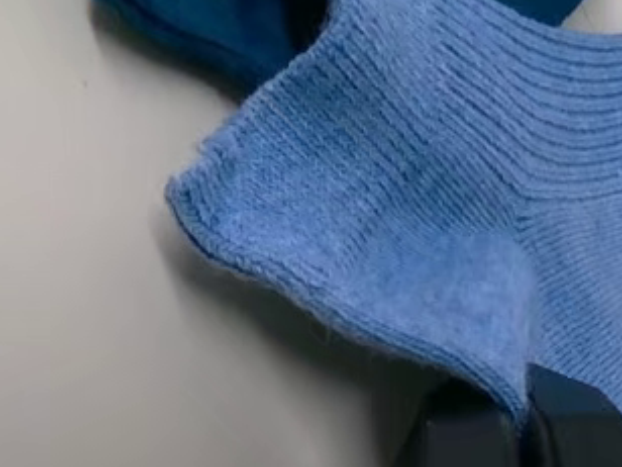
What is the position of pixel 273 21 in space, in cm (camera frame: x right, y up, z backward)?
(-0.4, 2.8, -10.9)

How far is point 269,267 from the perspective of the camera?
9.0 centimetres

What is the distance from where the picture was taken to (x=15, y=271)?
0.281 feet

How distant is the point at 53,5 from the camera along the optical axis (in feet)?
0.334

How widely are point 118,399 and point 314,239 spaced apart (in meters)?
0.028

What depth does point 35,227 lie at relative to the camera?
0.089m

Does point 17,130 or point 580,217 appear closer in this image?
point 17,130

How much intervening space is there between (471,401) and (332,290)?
2.0 centimetres

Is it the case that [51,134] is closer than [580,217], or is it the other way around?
[51,134]

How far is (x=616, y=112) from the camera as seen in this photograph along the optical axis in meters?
0.143

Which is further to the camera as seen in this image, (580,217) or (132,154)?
(580,217)

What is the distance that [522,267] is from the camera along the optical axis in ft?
0.345

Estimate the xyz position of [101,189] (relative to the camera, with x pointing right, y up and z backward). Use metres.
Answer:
(-0.023, 0.005, -0.094)

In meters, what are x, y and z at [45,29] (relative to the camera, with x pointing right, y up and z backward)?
(-0.030, 0.023, -0.100)

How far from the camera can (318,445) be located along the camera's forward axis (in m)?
0.092

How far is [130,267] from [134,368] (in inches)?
0.45

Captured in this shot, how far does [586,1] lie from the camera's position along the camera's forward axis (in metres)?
0.170

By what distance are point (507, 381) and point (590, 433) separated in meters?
0.012

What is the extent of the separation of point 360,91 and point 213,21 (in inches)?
0.85

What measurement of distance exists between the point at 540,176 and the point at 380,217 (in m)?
0.034

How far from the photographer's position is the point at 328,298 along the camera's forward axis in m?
0.089
